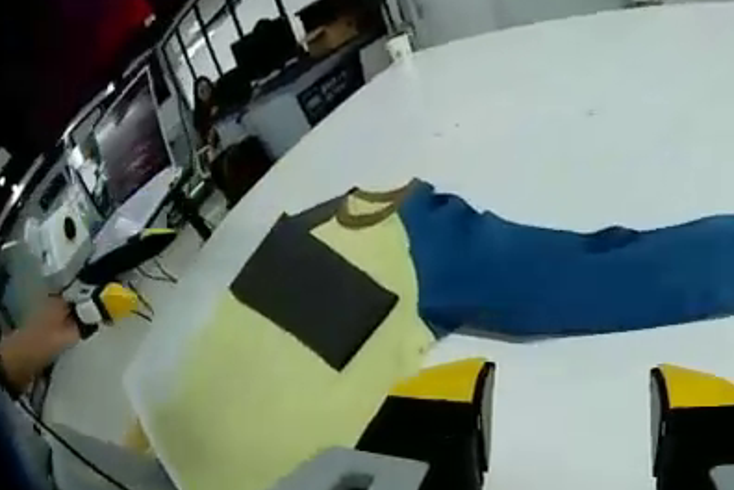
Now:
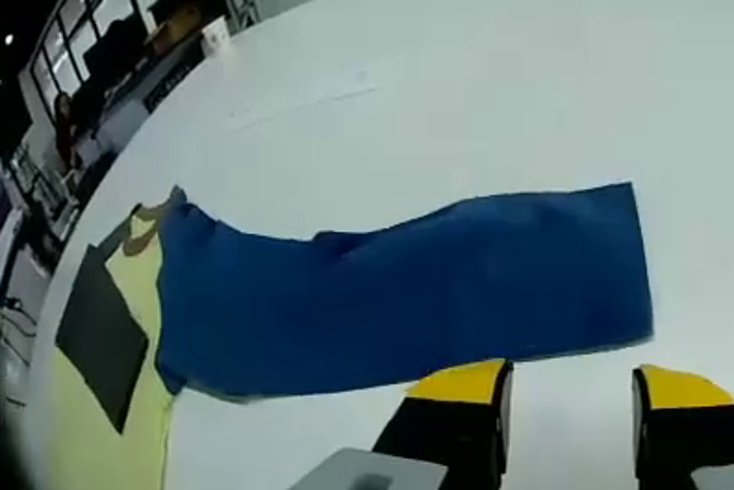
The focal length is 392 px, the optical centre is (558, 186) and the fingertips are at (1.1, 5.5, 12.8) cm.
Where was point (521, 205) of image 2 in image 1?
out of view
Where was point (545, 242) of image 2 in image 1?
out of view
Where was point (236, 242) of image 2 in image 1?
[507, 229]
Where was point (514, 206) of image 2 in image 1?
out of view
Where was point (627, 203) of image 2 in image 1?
out of view
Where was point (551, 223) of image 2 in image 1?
out of view
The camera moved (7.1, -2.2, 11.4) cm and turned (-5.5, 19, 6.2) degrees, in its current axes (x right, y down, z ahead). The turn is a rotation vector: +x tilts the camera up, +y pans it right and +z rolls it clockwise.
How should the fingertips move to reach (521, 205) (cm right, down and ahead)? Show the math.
Same point in image 1: out of view, so can't triangulate
Depth by eye ≈ 20.7 cm
Right of the camera = (x - centre x) × depth / focal length = (521 - 558) × 20.7 / 392 = -2.0 cm
Down from the camera = (y - centre y) × depth / focal length = (205 - 186) × 20.7 / 392 = 1.0 cm
Offset = (right, down, depth) - fingertips = (-2.0, 1.0, 20.7) - (1.1, 5.5, 12.8) = (-3.1, -4.5, 7.9) cm
Is that point where the fingertips would close? no
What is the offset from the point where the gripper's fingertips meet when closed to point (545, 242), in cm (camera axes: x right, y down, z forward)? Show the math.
Same point in image 1: out of view, so can't triangulate
Depth by eye ≈ 19.0 cm
Right of the camera = (x - centre x) × depth / focal length = (545 - 558) × 19.0 / 392 = -0.6 cm
Down from the camera = (y - centre y) × depth / focal length = (242 - 186) × 19.0 / 392 = 2.7 cm
Offset = (right, down, depth) - fingertips = (-0.6, 2.7, 19.0) - (1.1, 5.5, 12.8) = (-1.7, -2.8, 6.2) cm
Is that point where the fingertips would close? no
